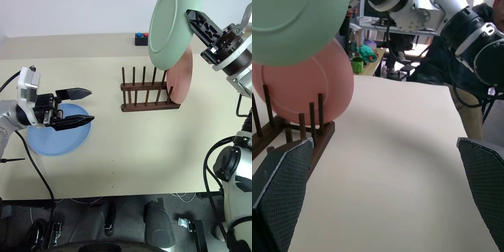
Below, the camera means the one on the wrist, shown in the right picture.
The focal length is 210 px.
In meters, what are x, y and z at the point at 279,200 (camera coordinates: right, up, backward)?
(-0.032, -0.024, -0.064)

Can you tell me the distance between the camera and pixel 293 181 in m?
0.075

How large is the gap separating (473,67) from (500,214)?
0.298 metres

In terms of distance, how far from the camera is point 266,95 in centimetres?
34.5

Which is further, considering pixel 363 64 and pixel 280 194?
pixel 363 64

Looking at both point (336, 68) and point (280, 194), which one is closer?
point (280, 194)

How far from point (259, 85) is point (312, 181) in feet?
0.636

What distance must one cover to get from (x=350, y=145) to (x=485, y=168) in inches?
11.83

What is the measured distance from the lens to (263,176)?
0.204 feet

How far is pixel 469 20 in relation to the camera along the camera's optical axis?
317 mm

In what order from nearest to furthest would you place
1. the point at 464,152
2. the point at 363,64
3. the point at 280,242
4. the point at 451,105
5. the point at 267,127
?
1. the point at 280,242
2. the point at 464,152
3. the point at 267,127
4. the point at 451,105
5. the point at 363,64

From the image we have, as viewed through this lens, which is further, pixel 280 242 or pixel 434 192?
pixel 434 192

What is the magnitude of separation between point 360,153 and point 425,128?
0.171 meters

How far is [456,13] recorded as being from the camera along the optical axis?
0.321 metres

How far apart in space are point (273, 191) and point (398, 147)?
1.068ft

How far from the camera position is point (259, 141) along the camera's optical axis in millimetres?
326

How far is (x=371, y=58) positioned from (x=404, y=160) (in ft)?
2.679

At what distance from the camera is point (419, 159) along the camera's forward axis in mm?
356

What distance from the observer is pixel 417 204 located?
0.273m

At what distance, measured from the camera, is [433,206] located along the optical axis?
0.273 metres

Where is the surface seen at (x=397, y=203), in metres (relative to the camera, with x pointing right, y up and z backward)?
(0.024, -0.100, -0.270)

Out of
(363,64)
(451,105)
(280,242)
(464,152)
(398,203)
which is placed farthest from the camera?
(363,64)

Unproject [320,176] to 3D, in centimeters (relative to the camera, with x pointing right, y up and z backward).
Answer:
(-8.3, -7.3, -29.4)
